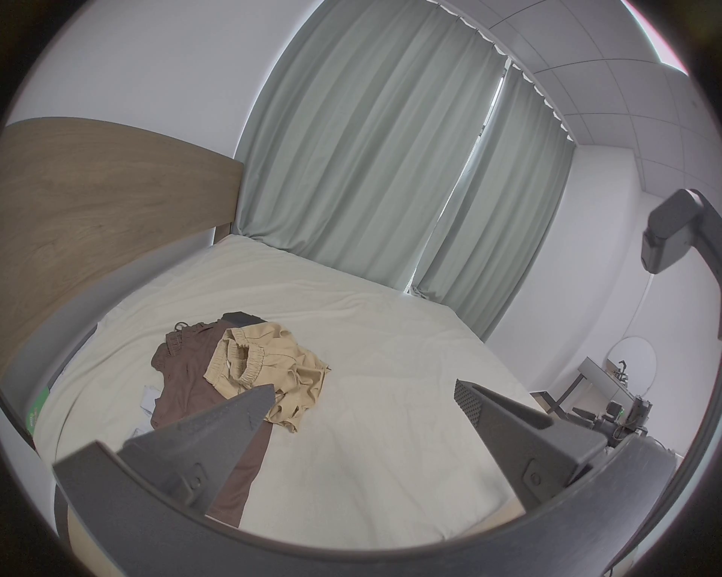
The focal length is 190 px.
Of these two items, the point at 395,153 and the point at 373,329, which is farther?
the point at 395,153

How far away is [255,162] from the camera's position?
1015 millimetres

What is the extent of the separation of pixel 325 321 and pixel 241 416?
2.369 ft

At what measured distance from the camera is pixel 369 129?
1.060 metres

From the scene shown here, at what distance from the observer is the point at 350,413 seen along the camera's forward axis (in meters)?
0.453

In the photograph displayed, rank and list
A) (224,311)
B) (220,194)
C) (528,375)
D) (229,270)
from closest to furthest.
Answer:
(224,311) < (229,270) < (220,194) < (528,375)

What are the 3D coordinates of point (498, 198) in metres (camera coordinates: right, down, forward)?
(1.209, -0.793, 1.391)

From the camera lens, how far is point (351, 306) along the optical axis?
0.987 meters

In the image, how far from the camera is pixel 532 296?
1.725 m

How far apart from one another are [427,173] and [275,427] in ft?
5.213

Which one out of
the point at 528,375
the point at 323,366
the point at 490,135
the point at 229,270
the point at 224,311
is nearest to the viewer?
the point at 323,366

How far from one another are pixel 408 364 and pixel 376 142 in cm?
134.3

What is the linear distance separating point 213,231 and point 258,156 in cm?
56.1

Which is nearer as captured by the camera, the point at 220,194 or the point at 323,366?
the point at 323,366

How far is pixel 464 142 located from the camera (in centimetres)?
117.4

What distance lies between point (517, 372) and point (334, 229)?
241.5cm

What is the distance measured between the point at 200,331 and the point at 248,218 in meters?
1.049

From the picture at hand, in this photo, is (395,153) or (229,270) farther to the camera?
(395,153)

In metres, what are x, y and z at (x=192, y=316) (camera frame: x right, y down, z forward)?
(-0.492, 0.082, 0.457)

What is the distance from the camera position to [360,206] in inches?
51.28

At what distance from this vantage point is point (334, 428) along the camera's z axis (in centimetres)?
39.7

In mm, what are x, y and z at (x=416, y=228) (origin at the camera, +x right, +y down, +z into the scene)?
(425, -467, 1430)

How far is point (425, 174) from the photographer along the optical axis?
4.073 feet
